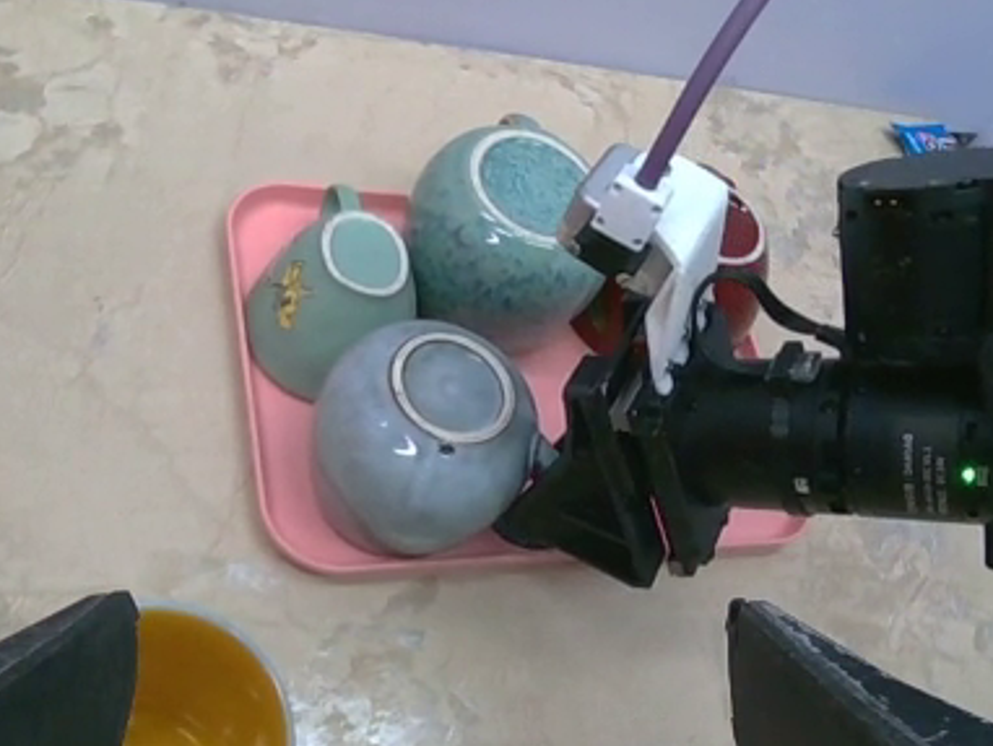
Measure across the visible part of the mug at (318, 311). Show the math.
Real size ≈ 9.2 cm
Edges: (265, 373), (393, 226)
Size in the image = √((393 − 265)² + (373 − 226)²) = 195 px
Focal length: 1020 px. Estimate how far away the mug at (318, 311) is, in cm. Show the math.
Depth = focal length × real size / size in the image = 1020 × 9.2 / 195 = 48.1 cm
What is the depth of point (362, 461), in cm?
40.8
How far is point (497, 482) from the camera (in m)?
0.41
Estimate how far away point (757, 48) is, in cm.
72.6
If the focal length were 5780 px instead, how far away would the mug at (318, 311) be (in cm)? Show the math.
Depth = focal length × real size / size in the image = 5780 × 9.2 / 195 = 272.7 cm
